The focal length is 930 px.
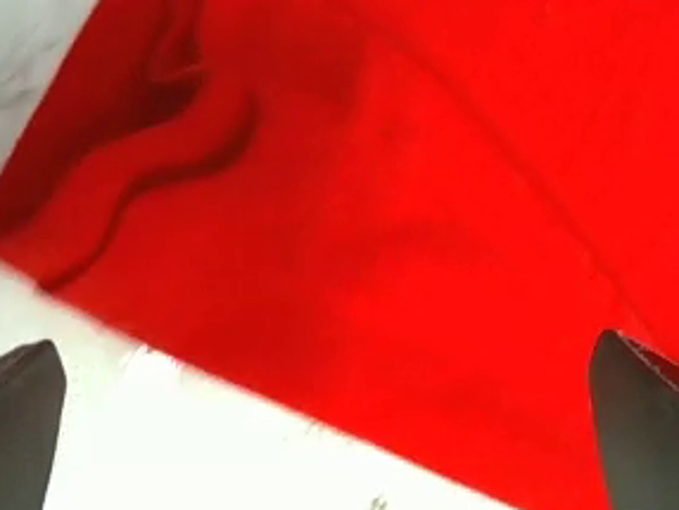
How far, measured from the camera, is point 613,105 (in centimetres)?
29.9

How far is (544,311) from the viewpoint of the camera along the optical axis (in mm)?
296

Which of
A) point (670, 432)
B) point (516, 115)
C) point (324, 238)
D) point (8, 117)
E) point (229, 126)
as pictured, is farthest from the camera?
point (516, 115)

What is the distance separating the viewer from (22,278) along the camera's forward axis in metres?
0.177

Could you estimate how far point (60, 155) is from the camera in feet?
0.577

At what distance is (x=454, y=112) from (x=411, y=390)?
0.256ft

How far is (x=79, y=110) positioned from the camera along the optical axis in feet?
0.581

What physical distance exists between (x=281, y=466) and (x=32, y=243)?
9.6 centimetres

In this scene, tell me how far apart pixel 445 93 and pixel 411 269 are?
47mm

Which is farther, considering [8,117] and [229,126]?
[229,126]

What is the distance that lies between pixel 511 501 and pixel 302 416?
110 mm

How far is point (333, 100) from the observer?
0.703 feet

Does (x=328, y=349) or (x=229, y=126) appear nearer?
(x=229, y=126)

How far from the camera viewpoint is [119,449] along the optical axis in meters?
0.204

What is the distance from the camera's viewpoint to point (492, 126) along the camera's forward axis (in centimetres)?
25.8

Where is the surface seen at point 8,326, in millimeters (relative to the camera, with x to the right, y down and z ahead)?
(-64, 14, 178)

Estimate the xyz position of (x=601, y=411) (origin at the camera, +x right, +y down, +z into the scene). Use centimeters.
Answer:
(4.0, 2.4, 14.3)

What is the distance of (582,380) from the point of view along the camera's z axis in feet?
1.051

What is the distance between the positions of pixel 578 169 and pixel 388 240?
86mm

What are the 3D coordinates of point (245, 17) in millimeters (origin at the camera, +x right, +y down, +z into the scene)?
(-20, -50, 195)

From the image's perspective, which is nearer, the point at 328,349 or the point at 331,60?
the point at 331,60

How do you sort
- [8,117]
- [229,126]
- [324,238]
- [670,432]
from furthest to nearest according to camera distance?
[324,238], [229,126], [8,117], [670,432]

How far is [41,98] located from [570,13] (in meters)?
0.165
